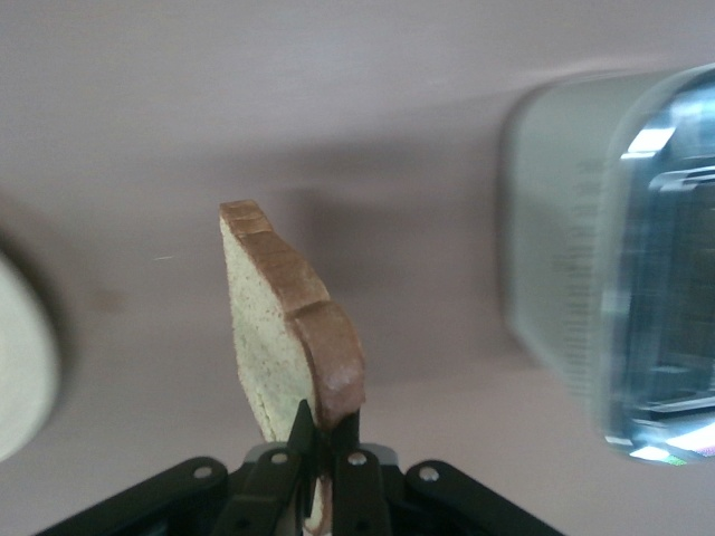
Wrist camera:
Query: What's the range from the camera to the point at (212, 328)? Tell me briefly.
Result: Its depth is about 43.1cm.
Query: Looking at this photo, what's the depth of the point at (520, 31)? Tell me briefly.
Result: I'd say 35.9cm.
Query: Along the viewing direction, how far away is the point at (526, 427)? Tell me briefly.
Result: It's 50.5cm away.
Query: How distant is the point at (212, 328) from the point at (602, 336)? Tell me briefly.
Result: Approximately 34.1cm.
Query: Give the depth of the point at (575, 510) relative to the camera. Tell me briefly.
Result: The depth is 55.9cm.
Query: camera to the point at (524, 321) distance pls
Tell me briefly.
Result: Close to 38.4cm.
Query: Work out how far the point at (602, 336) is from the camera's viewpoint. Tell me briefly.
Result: It's roughly 25.8cm from the lens.
